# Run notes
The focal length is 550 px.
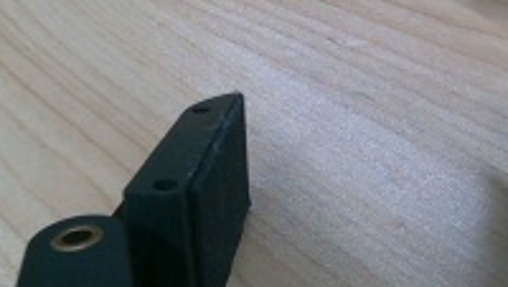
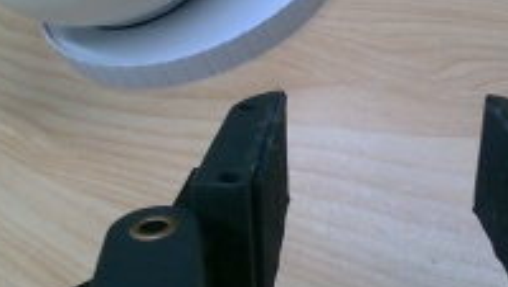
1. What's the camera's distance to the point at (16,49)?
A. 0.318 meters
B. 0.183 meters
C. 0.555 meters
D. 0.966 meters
A
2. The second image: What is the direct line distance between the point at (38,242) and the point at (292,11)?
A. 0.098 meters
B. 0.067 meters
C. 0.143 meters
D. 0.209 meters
C
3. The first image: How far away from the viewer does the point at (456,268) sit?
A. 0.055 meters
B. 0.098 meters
B
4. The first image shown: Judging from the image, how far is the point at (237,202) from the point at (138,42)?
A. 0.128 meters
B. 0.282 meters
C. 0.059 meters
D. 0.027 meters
C
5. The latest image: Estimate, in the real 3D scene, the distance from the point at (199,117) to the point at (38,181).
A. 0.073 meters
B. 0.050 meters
A
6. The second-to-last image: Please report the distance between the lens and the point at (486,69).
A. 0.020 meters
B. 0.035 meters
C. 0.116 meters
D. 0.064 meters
C
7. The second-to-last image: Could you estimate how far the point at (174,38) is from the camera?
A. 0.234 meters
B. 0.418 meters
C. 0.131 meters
C
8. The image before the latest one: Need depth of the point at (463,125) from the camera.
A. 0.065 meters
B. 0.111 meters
B
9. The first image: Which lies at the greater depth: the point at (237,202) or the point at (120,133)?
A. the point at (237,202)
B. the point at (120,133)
B
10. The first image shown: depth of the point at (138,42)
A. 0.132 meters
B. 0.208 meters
A
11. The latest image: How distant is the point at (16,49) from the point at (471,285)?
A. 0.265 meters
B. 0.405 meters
A
